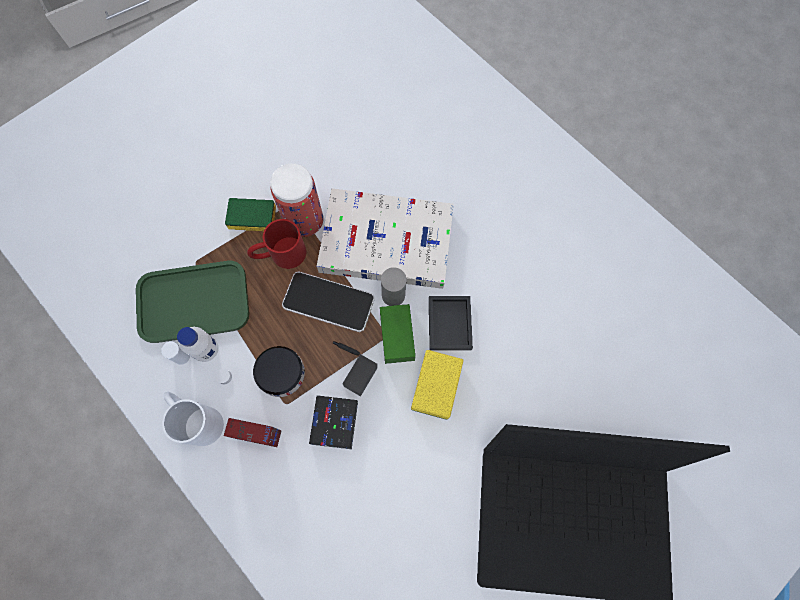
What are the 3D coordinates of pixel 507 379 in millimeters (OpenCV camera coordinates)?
(192, 142, 992)

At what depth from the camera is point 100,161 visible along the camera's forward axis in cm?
111.0

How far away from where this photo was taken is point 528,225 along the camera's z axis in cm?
108.3

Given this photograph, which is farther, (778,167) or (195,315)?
(778,167)

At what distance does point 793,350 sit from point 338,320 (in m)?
0.83

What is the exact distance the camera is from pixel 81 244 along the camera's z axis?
105.6cm

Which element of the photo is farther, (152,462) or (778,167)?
(778,167)

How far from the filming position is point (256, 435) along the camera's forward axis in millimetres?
875

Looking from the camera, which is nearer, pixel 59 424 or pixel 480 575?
pixel 480 575

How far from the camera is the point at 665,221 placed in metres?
1.09

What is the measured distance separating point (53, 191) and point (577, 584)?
1187 mm

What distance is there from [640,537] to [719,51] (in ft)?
6.75

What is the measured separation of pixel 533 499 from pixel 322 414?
37.8 cm

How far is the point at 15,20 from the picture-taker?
7.124ft

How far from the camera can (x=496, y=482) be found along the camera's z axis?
3.042ft

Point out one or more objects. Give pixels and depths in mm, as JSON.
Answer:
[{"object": "mug", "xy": [281, 240], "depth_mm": 1059}]

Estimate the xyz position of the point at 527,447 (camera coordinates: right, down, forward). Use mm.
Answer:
(198, 229, 861)

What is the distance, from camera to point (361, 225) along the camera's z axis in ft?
3.41
